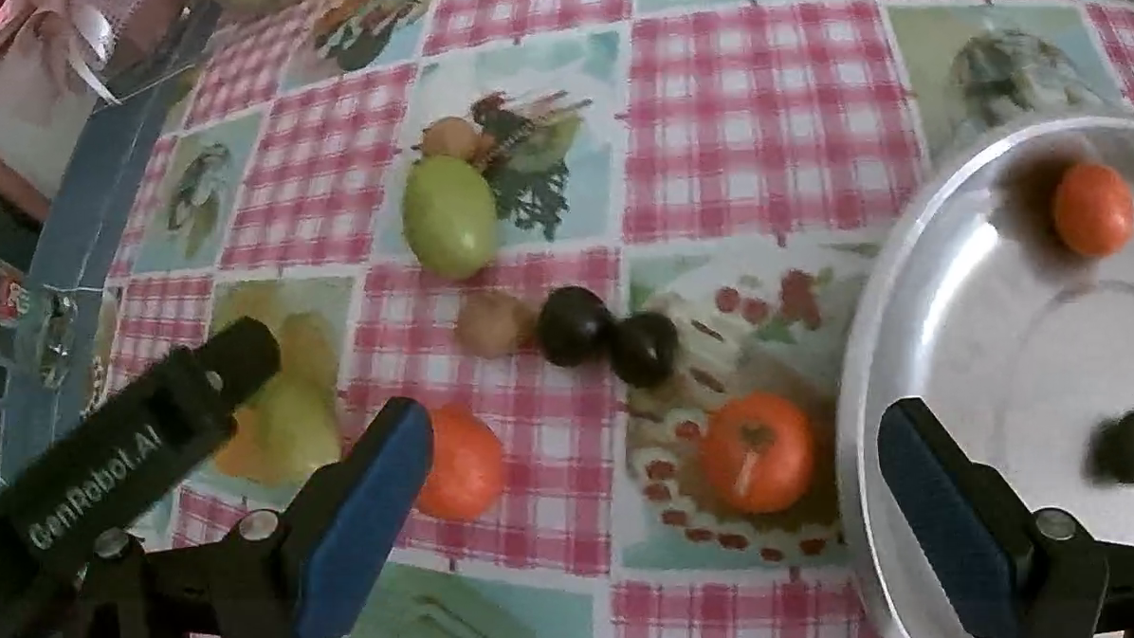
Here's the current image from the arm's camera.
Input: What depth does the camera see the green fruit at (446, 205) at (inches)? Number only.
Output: 8.3
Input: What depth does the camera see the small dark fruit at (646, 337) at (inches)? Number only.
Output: 7.4
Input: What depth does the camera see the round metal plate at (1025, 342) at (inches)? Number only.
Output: 7.0
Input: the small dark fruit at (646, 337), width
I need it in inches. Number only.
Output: 0.9
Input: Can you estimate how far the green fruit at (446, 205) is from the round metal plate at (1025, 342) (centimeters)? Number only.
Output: 22.1
